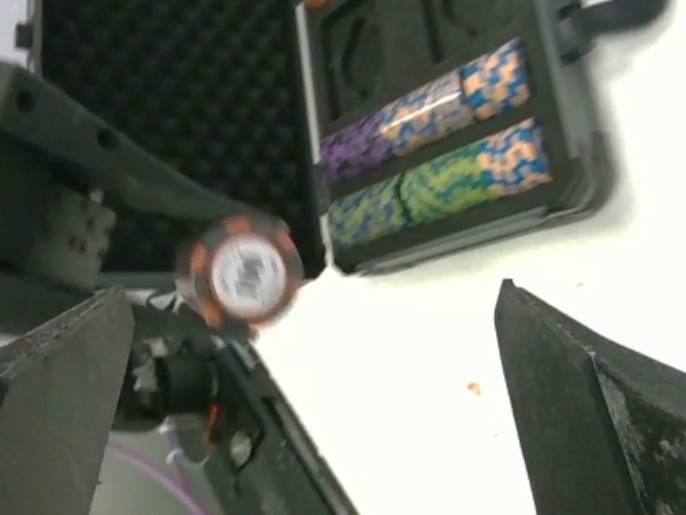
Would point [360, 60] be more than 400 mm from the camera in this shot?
yep
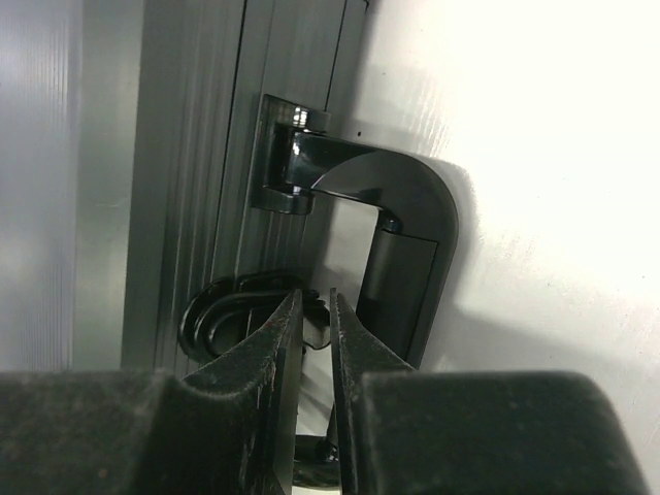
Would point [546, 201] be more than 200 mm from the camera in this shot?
nope
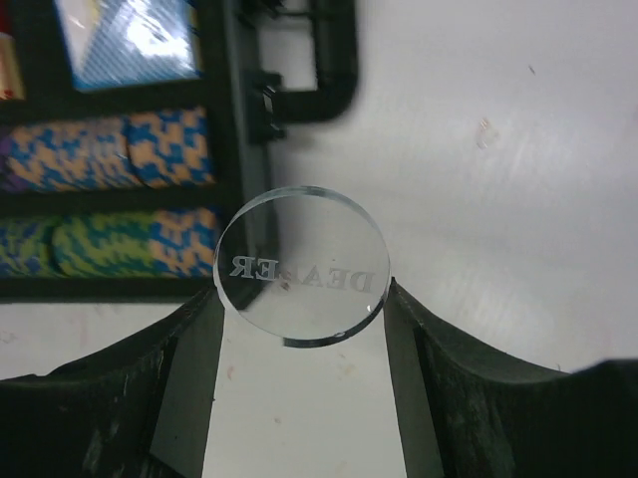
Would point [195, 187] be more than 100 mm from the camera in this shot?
yep
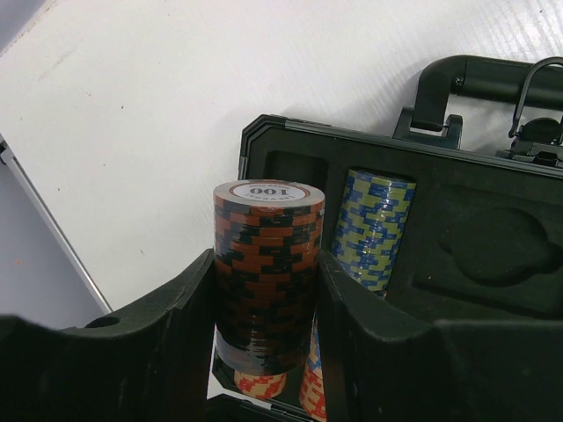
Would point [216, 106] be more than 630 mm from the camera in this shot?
nope
